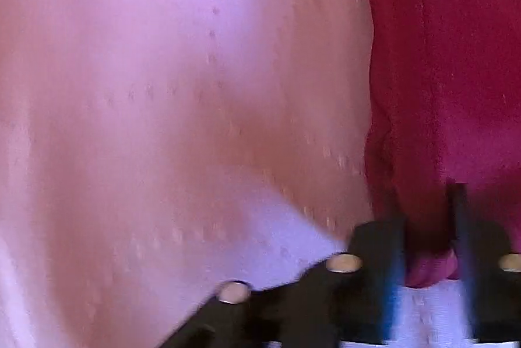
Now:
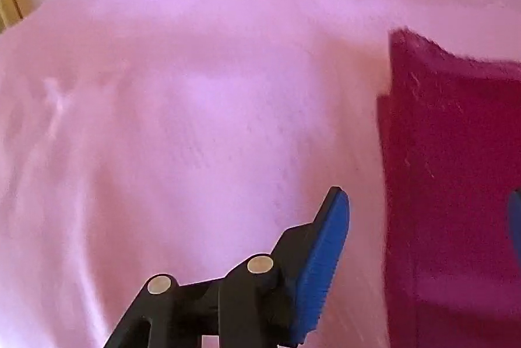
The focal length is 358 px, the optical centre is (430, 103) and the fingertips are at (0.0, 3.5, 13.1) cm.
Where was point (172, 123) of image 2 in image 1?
out of view
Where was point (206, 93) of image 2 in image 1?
out of view
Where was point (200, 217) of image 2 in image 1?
[105, 8]
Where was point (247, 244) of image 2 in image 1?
[165, 56]
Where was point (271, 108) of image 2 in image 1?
out of view
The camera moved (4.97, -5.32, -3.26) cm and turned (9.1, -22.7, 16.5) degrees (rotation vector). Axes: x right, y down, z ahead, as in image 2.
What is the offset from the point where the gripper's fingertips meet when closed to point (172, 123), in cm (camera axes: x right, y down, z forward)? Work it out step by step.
In image 1: out of view, so can't triangulate
Depth by eye ≈ 20.6 cm
Right of the camera ≈ -18.4 cm
Down from the camera ≈ 1.4 cm
Offset = (right, down, depth) - fingertips = (-18.4, 1.4, 20.6) - (0.0, 3.5, 13.1) = (-18.4, -2.1, 7.5) cm
Between the fingers? no
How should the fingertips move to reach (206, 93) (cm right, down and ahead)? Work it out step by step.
In image 1: out of view, so can't triangulate
Depth by eye ≈ 23.2 cm
Right of the camera ≈ -17.0 cm
Down from the camera ≈ -0.8 cm
Offset = (right, down, depth) - fingertips = (-17.0, -0.8, 23.2) - (0.0, 3.5, 13.1) = (-17.0, -4.3, 10.1) cm
Between the fingers? no
